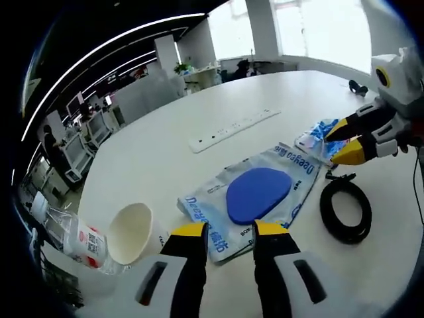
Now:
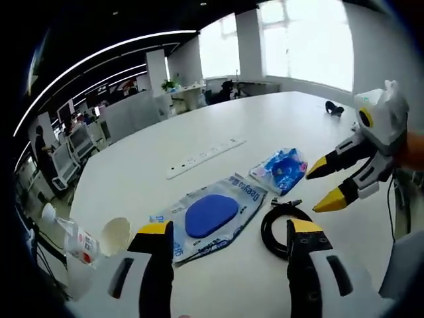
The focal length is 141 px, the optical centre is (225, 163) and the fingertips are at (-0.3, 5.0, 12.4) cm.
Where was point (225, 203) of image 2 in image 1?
[275, 178]
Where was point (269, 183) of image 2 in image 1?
[319, 154]
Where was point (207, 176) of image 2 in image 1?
[245, 147]
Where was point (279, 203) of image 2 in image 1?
[335, 177]
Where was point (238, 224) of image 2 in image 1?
[295, 203]
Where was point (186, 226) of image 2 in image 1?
[229, 210]
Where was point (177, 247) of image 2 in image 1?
[218, 240]
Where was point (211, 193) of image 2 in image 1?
[255, 166]
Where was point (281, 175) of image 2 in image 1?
[329, 146]
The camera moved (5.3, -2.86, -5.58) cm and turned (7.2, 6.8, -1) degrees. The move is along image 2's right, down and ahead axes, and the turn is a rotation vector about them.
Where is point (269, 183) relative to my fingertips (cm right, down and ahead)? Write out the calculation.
Match in image 1: (319, 154)
Lens distortion: too large to triangulate
Depth by eye ≈ 29.4 cm
Right of the camera ≈ 9.6 cm
Down from the camera ≈ 4.3 cm
Offset = (right, down, depth) − fingertips = (9.6, 4.3, 29.4) − (-0.3, 5.0, 12.4) = (9.9, -0.7, 17.0) cm
Between the fingers? no
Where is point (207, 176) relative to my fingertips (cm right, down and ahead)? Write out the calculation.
Match in image 1: (245, 147)
Lens distortion: small
With the camera's turn undone = (245, 147) rotated by (-7.2, -6.8, 1) degrees = (228, 165)
Disparity in x = 228 − 207 = 21 px
Pixels from centre = 228 − 225 = 3 px
Depth = (focal length × move right − pixels from centre × move ahead) ÷ disparity = (141 × 5.3 − 3 × (-5.58)) ÷ 21 = (747.3 − (-16.74)) ÷ 21 = 764.04 ÷ 21 = 36.4 cm
Right of the camera ≈ -4.8 cm
Down from the camera ≈ 3.4 cm
Offset = (right, down, depth) − fingertips = (-4.8, 3.4, 36.4) − (-0.3, 5.0, 12.4) = (-4.5, -1.6, 24.0) cm
Between the fingers? no
